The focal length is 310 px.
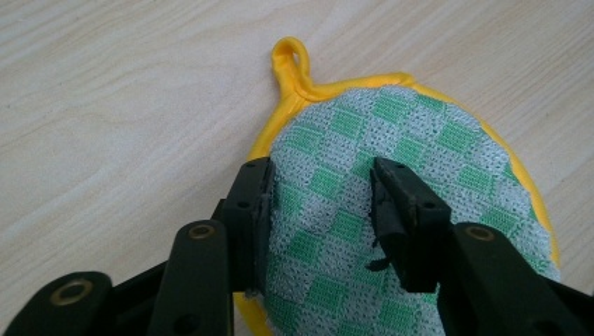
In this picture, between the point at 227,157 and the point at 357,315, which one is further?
the point at 227,157

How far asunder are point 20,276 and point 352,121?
14.2cm

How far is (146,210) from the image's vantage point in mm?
126

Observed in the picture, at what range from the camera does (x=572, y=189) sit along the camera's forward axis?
14.0cm

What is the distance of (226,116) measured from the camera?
0.13m

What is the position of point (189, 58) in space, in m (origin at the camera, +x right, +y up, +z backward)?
(-0.049, 0.050, -0.137)

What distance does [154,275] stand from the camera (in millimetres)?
67

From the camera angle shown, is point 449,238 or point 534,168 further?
point 534,168

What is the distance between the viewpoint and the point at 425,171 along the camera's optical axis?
4.11 inches

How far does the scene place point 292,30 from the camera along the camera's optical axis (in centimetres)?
14.3

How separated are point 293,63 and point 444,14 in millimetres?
82

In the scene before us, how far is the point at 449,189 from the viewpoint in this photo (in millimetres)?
96

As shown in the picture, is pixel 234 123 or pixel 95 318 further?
pixel 234 123

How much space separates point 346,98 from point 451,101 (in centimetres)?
6.0

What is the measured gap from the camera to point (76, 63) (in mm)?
133

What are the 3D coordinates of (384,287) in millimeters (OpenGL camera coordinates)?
(28, -39, -99)

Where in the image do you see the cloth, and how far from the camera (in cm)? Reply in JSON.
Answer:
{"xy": [420, 140], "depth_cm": 10.8}

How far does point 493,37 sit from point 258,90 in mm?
120
